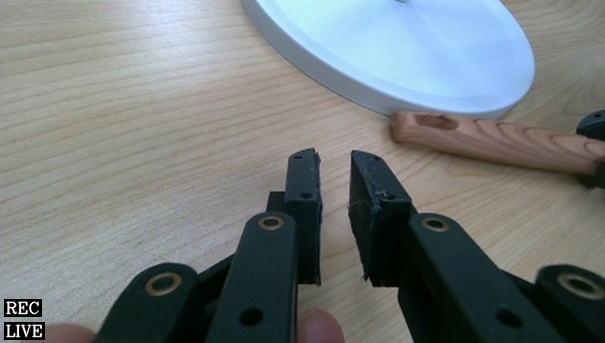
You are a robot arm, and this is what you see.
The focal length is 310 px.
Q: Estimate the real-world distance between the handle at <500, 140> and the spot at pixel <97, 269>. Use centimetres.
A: approximately 16.8 cm
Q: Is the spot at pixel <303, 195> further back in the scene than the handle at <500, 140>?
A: nope
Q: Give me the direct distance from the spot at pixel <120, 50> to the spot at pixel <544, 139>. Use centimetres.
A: approximately 20.0 cm
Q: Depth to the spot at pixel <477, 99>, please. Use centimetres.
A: approximately 16.7 cm
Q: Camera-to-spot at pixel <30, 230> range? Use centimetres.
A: approximately 9.0 cm
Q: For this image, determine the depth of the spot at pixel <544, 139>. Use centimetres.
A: approximately 14.9 cm
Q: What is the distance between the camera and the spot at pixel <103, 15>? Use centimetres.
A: approximately 14.1 cm
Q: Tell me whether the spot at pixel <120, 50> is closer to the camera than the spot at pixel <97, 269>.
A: nope
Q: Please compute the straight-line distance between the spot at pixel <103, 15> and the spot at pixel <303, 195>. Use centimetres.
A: approximately 13.5 cm
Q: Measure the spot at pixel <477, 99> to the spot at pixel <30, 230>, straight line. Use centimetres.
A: approximately 19.9 cm
